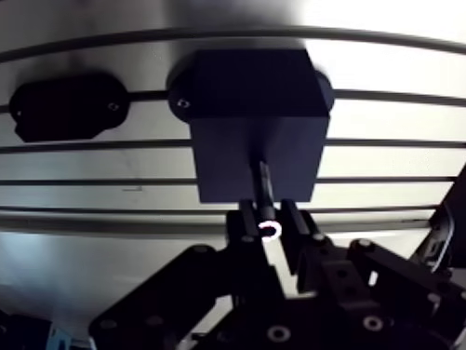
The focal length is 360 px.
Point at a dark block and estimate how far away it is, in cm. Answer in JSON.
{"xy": [254, 114], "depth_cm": 18.1}
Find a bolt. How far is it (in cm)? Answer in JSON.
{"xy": [374, 323], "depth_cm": 8.0}
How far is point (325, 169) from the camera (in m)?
0.311
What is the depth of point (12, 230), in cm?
40.8
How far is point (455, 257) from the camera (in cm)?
241.9
